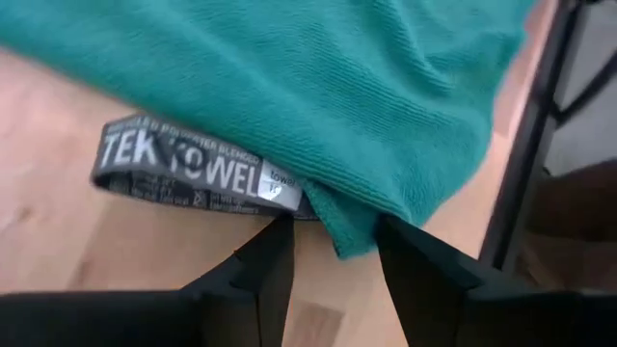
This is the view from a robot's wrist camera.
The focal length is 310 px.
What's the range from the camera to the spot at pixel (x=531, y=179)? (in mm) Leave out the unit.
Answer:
150
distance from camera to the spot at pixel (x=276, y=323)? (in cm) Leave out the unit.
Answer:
7.5
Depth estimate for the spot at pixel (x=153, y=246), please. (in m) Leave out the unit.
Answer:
0.102
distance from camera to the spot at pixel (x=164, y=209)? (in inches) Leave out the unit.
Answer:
4.0
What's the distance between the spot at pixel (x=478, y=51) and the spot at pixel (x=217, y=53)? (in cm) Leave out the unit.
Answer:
10.9
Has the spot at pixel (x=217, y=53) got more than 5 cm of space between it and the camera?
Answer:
Yep.
